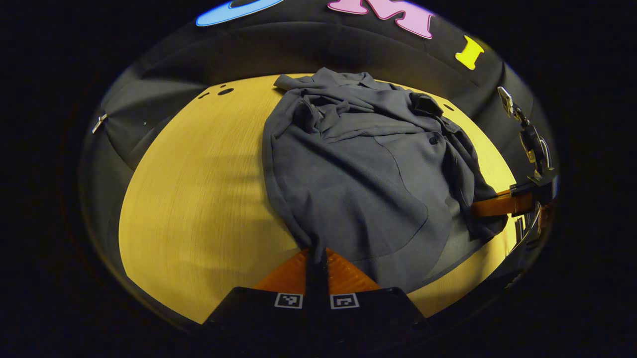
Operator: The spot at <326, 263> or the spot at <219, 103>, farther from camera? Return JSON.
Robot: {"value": "spot at <219, 103>"}
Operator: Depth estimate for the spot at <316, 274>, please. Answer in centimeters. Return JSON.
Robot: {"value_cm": 9}
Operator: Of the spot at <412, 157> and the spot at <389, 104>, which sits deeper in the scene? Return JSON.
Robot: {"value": "spot at <389, 104>"}
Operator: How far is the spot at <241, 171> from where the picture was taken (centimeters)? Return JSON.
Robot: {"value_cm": 19}
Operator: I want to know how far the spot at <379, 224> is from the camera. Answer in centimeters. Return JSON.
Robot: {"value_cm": 15}
